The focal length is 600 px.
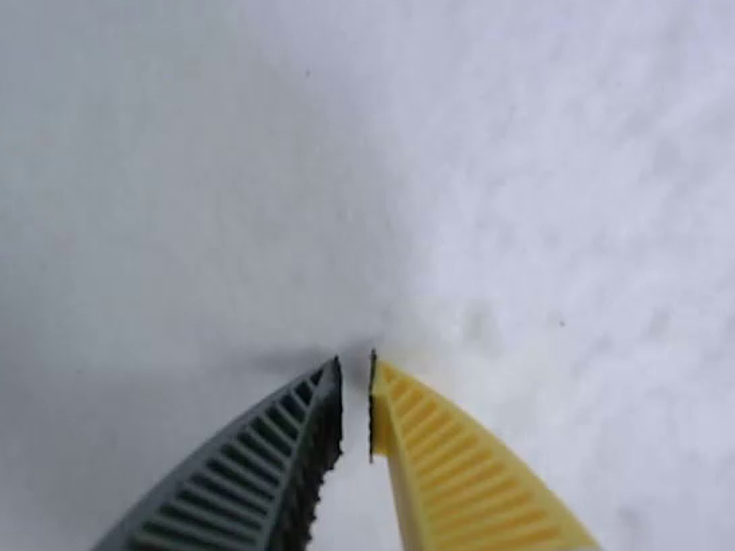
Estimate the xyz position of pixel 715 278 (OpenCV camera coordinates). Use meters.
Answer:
(0.070, 0.001, 0.122)

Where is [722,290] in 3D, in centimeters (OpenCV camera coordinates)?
(7.2, 0.3, 12.2)

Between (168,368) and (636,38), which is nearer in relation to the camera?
(636,38)

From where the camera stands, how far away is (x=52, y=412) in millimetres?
139

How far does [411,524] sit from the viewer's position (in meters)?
0.091

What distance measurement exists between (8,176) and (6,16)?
31mm

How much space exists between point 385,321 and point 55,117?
0.078 m

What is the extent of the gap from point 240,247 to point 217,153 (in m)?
0.019

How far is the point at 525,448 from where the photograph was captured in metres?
0.134

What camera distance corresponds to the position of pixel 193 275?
0.129 metres

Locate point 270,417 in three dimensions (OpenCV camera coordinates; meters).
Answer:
(-0.018, 0.026, 0.109)

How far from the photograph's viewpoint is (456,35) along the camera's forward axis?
11.5 centimetres

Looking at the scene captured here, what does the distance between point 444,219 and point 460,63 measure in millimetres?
30

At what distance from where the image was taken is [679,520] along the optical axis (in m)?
0.136

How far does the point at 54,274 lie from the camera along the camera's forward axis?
0.130m

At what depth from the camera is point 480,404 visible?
0.433 ft

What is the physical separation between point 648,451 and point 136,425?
0.374 feet

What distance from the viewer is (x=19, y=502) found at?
14.5 centimetres
